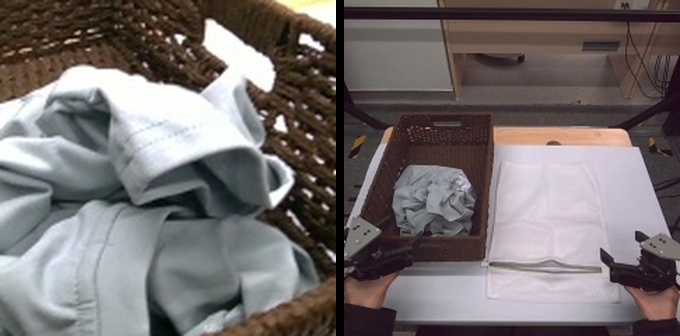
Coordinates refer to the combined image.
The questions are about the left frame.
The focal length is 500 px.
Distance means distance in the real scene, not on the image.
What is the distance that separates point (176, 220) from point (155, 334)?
0.148ft

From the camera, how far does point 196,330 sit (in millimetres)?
184

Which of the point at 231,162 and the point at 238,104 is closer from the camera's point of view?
the point at 231,162

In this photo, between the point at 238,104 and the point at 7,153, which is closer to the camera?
the point at 7,153

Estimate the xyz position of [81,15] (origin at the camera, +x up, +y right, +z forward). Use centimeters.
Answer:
(13.0, -7.5, 43.0)

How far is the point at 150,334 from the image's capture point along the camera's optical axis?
18.4cm

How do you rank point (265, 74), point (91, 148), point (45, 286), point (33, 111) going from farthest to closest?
1. point (265, 74)
2. point (33, 111)
3. point (91, 148)
4. point (45, 286)

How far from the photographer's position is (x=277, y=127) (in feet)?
0.941

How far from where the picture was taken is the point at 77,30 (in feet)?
1.423

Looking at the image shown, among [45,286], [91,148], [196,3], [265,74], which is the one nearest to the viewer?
[45,286]

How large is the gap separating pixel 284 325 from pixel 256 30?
0.202 meters

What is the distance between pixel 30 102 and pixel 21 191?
0.084 m

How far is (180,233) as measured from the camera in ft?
0.638

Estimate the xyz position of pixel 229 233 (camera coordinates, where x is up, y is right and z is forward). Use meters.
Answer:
(-0.026, 0.024, 0.201)

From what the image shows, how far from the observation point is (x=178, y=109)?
6.77 inches

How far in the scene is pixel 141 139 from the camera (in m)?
0.164

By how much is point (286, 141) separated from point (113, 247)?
137mm

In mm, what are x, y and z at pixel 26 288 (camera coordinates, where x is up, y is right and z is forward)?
(-42, -49, 167)

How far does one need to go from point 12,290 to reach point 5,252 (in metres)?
0.029

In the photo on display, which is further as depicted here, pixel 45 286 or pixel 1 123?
pixel 1 123

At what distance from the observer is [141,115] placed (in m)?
0.170

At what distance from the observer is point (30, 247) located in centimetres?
19.3
